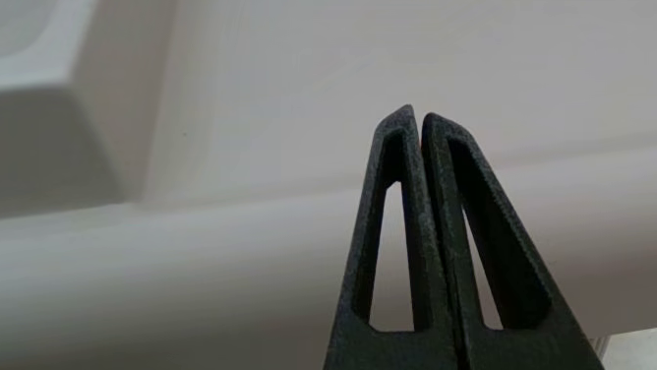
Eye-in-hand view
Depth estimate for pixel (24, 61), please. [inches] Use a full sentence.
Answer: The depth at pixel (24, 61) is 7.8 inches.
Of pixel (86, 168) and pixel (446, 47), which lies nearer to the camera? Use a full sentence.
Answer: Of pixel (86, 168) and pixel (446, 47), the camera is closer to pixel (86, 168).
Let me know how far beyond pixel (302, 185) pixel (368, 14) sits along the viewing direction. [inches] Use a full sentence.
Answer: Along the viewing axis, pixel (368, 14) lies beyond pixel (302, 185) by 3.0 inches.
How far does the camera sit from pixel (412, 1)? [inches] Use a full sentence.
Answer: Pixel (412, 1) sits 11.8 inches from the camera.
